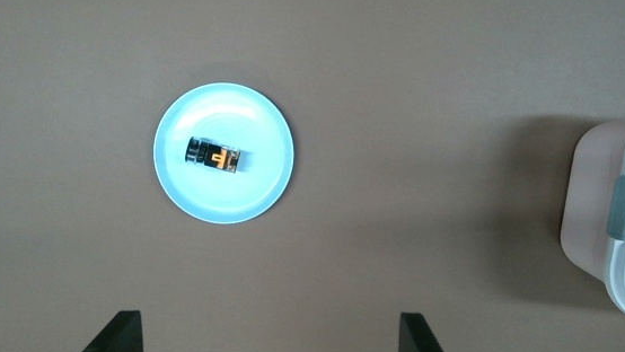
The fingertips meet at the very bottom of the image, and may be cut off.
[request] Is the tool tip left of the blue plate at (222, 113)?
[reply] no
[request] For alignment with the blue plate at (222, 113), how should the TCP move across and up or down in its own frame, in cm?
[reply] left by 9.0 cm, then up by 10.3 cm
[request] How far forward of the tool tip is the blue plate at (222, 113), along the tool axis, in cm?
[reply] 42.8 cm
